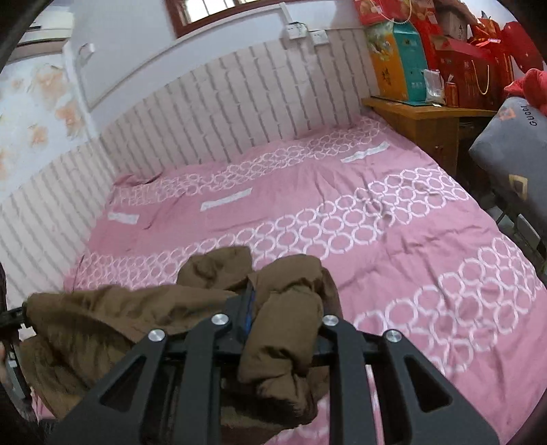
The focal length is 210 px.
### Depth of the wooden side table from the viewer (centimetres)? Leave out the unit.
61.1

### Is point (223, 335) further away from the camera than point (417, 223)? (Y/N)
N.

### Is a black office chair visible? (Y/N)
N.

